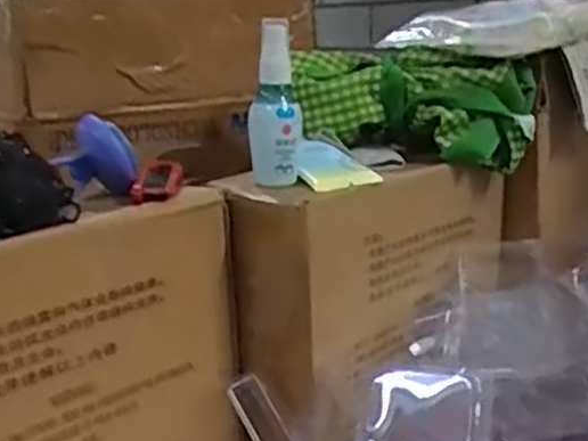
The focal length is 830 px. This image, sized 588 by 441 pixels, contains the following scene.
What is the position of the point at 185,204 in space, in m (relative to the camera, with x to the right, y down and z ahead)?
(-0.076, -0.011, 0.584)

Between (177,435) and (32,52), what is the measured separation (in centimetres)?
36.3

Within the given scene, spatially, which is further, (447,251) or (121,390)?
(447,251)

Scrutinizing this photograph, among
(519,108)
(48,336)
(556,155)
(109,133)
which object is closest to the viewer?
(48,336)

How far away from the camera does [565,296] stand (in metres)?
0.649

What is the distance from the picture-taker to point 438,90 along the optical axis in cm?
70.0

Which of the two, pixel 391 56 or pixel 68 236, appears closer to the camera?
pixel 68 236

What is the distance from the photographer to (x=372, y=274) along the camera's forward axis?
2.078ft

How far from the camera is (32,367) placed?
0.505 m

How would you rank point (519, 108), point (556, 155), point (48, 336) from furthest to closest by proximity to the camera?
1. point (556, 155)
2. point (519, 108)
3. point (48, 336)

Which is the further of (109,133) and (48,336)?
(109,133)

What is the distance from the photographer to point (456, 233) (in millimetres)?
706

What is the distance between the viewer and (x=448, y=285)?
719 millimetres

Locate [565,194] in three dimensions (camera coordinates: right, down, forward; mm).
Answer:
(260, -25, 789)

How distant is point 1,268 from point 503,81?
0.437m

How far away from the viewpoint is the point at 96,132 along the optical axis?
60.8cm

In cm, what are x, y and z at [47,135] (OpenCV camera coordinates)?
(-22.2, -7.7, 75.7)

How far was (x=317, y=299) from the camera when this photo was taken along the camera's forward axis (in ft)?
1.931

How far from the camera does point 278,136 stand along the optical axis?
0.616m

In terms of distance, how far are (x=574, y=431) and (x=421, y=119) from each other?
281mm

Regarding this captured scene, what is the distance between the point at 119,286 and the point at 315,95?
272 millimetres

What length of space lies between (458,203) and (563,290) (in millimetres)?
116

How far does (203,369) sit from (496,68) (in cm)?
35.3
